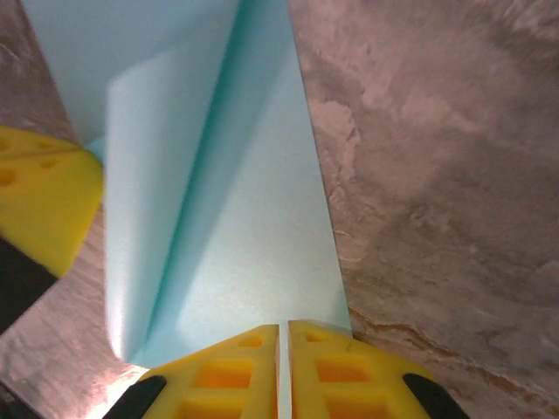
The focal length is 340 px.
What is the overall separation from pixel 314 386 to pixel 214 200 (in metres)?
0.056

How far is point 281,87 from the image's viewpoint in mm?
77

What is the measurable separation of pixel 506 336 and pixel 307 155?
5.5cm

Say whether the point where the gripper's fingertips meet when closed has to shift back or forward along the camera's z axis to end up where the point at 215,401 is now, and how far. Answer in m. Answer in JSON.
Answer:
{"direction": "back", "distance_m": 0.035}

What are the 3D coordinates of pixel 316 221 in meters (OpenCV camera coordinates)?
(0.009, 0.003, 0.083)

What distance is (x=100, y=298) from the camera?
0.543 feet

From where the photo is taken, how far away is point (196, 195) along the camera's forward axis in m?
0.100

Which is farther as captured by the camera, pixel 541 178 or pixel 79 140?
pixel 79 140

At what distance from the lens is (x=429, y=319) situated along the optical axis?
7.5cm

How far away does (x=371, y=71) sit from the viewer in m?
0.065

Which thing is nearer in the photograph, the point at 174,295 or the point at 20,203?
the point at 20,203

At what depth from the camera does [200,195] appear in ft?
0.326

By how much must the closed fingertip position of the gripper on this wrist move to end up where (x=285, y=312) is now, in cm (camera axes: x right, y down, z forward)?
(0.0, -0.6, 0.4)

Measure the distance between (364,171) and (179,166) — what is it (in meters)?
0.052

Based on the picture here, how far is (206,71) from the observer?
83 mm

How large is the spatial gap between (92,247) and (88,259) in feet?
0.033

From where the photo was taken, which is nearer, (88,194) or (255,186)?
(255,186)

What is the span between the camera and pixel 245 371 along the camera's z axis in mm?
71

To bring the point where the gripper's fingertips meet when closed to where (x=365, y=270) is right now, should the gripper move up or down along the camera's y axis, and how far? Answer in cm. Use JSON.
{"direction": "up", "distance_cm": 2.1}

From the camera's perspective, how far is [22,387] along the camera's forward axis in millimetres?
326

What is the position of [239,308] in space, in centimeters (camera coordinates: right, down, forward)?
(-1.3, 3.1, 10.7)

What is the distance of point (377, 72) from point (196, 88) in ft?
0.147

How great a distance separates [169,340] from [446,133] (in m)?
0.122

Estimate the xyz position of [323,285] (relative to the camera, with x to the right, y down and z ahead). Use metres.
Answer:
(0.011, 0.019, 0.088)

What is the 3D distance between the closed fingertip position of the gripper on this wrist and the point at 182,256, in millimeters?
43

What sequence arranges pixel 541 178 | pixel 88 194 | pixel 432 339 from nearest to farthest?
pixel 541 178 → pixel 432 339 → pixel 88 194

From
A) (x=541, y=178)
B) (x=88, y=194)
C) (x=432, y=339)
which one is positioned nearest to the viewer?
(x=541, y=178)
